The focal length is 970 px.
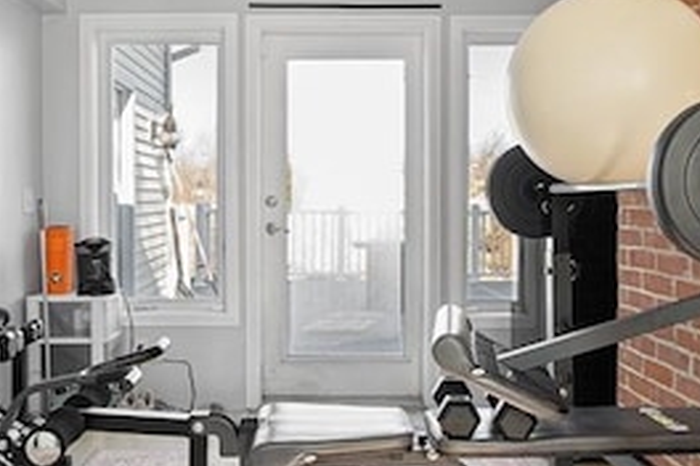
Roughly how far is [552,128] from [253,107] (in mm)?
2889

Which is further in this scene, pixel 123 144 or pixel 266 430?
pixel 123 144

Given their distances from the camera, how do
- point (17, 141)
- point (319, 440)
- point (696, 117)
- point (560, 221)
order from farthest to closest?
point (17, 141)
point (560, 221)
point (319, 440)
point (696, 117)

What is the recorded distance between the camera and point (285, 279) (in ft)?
17.8

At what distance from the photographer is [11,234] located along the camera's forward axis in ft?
15.3

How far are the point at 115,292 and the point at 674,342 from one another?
290 cm

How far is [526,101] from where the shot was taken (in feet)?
8.70

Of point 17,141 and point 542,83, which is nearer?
point 542,83

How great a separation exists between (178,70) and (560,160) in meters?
3.18

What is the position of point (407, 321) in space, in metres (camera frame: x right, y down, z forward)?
(0.31, 0.49, 5.41)

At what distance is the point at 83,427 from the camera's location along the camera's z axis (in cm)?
263

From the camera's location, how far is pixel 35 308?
189 inches

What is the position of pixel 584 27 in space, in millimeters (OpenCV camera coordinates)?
(611, -538, 2539)

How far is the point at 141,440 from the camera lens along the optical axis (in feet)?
15.4

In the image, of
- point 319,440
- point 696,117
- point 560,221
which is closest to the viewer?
point 696,117

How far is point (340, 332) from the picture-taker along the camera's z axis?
17.9 ft

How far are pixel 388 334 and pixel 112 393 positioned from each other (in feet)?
9.41

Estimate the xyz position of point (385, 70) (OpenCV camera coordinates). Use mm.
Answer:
(195, -907, 5365)

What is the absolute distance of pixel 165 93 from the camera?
536 cm

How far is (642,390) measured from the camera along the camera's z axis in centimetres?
342

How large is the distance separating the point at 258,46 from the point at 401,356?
189cm

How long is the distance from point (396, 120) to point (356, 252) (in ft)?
2.52

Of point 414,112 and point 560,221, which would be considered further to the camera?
point 414,112
